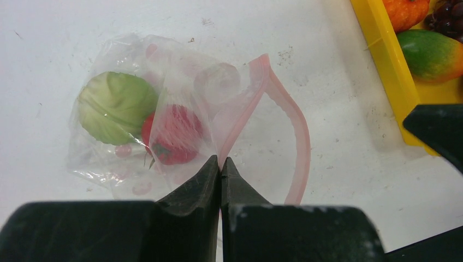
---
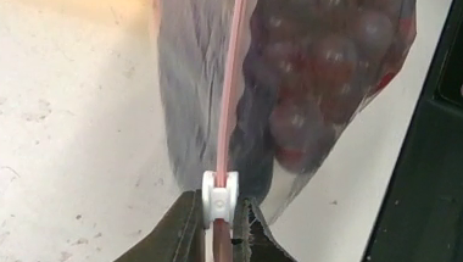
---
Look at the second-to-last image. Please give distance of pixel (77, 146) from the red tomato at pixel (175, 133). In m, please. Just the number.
0.189
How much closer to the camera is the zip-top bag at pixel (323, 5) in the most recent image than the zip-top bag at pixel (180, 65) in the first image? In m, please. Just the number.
0.186
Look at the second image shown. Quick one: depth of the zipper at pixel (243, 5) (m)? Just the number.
0.153
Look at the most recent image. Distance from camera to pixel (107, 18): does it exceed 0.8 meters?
no
